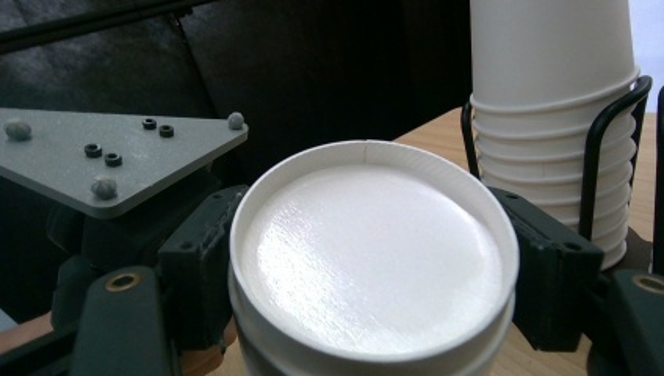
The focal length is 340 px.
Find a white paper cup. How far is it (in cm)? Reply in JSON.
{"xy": [375, 238], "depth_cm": 7.5}
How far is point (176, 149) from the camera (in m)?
0.102
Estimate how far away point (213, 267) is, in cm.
6.8
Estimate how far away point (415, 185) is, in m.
0.085
